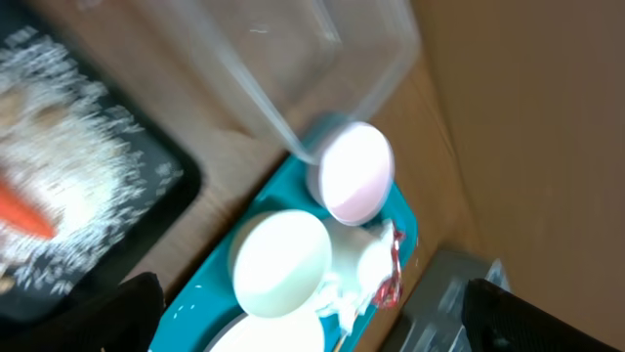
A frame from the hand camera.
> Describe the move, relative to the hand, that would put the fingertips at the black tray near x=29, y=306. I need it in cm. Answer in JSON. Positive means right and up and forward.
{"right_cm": -21.7, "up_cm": -12.3, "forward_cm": 10.2}
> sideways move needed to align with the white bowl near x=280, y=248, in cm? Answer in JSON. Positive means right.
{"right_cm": -3.9}
